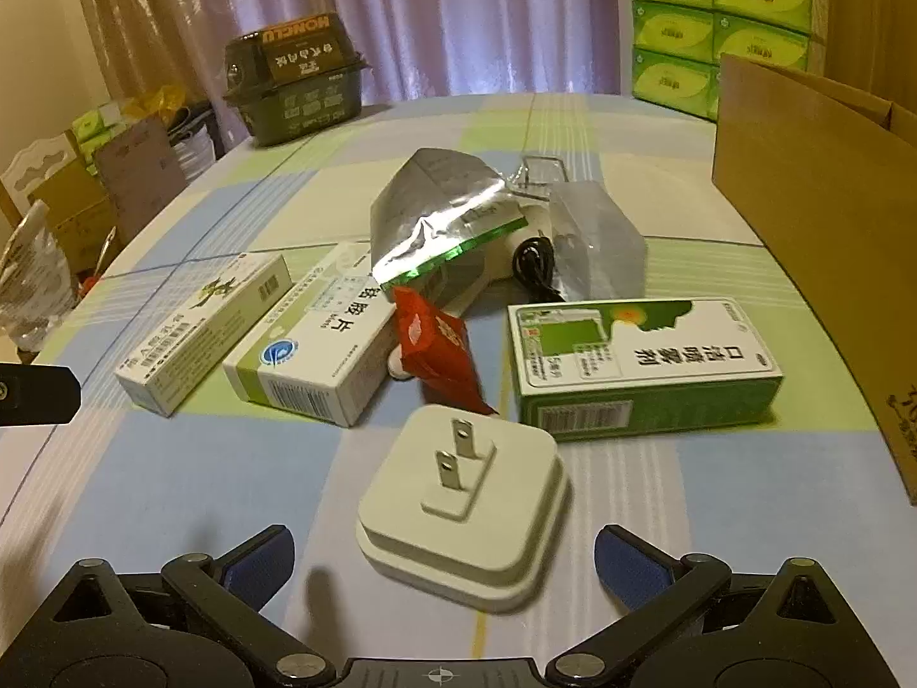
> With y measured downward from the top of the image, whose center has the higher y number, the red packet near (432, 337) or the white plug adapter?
the white plug adapter
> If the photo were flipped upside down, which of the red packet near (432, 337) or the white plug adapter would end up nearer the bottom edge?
the red packet
